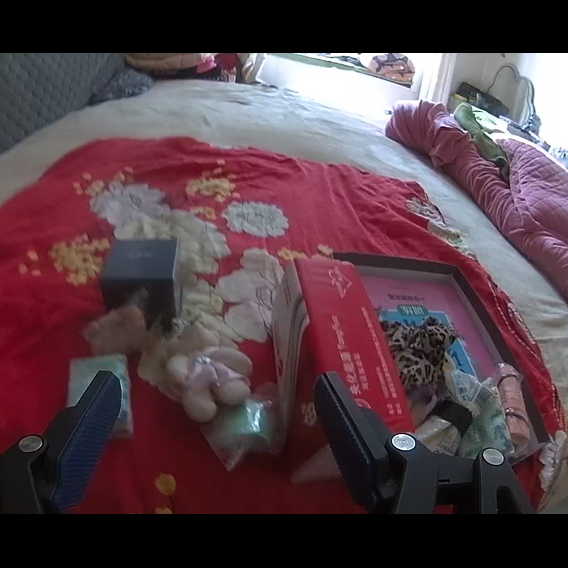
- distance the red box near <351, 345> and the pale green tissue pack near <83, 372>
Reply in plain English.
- About 21.9 centimeters apart.
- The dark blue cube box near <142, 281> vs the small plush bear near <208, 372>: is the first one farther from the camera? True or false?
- True
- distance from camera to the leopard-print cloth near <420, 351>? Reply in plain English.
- The camera is 28.7 centimeters from the leopard-print cloth near <420, 351>.
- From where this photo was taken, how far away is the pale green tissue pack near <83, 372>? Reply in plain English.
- It's about 23.5 centimeters away.
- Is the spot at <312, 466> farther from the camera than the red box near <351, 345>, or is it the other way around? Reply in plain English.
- The red box near <351, 345>, I'd say.
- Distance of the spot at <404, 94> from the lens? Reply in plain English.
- Estimated at 266.2 centimeters.
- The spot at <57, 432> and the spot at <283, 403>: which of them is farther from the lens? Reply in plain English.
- The spot at <283, 403> is further away.
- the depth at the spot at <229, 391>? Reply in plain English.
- I'd estimate 23.6 centimeters.
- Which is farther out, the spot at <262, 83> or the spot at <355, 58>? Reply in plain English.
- It's the spot at <355, 58>.
